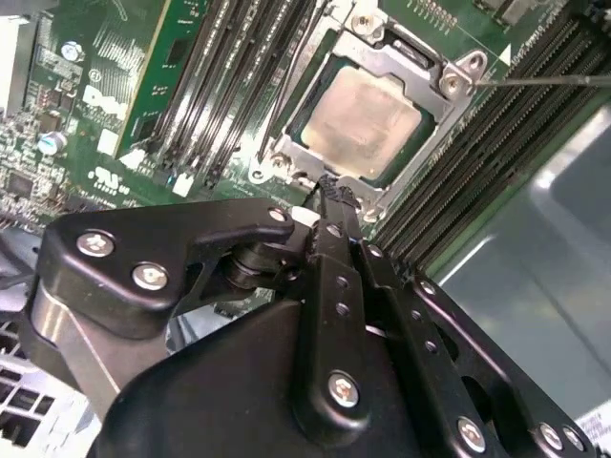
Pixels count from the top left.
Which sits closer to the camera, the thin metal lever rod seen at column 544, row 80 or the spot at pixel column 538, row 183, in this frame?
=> The thin metal lever rod seen at column 544, row 80
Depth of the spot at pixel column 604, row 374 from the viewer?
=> Approx. 126 mm
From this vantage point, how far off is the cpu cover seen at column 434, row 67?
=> Approx. 159 mm
